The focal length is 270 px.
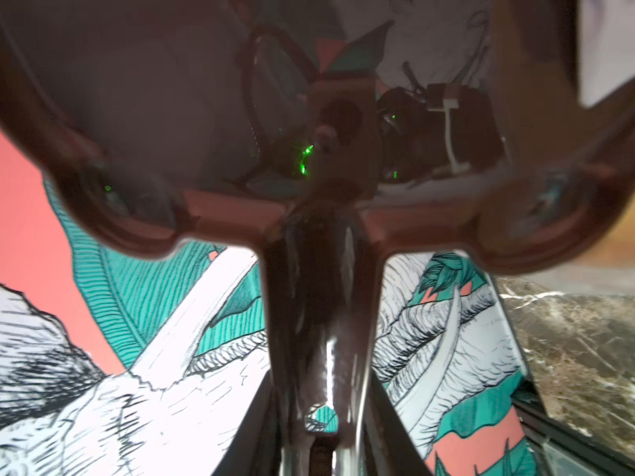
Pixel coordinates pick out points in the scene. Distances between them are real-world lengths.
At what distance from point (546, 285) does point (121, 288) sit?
55.0 centimetres

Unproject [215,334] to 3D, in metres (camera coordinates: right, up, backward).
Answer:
(-0.138, -0.123, -0.370)

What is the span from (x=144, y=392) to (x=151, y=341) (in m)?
0.06

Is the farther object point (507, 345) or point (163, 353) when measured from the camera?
point (507, 345)

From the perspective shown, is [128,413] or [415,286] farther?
[415,286]

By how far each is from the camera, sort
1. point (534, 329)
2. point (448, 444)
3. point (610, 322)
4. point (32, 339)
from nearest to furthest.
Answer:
1. point (610, 322)
2. point (32, 339)
3. point (534, 329)
4. point (448, 444)

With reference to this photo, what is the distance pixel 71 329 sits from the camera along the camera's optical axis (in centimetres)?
33.0

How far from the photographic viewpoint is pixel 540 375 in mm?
409

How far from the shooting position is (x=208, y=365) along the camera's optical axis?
365 millimetres

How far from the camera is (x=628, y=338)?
0.938 feet

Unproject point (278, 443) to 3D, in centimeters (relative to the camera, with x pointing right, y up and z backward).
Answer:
(-0.9, -4.5, -6.5)

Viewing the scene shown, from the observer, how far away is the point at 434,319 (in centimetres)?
45.6

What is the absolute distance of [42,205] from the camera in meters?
0.34

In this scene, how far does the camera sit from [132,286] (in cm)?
35.1

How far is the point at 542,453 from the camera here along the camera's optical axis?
0.46m

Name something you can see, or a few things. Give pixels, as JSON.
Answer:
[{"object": "brown dustpan", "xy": [133, 103]}]

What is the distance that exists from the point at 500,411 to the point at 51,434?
0.66 meters

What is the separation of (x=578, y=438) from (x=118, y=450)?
623 mm
